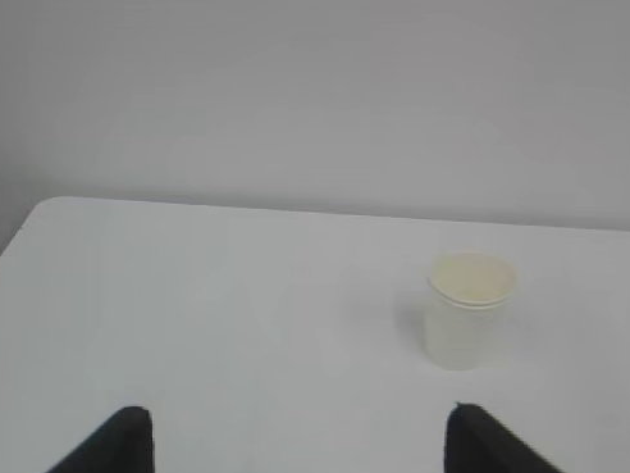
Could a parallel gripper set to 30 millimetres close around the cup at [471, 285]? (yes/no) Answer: No
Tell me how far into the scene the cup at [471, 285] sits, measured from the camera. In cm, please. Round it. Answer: 54
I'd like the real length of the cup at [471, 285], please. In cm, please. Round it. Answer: 10
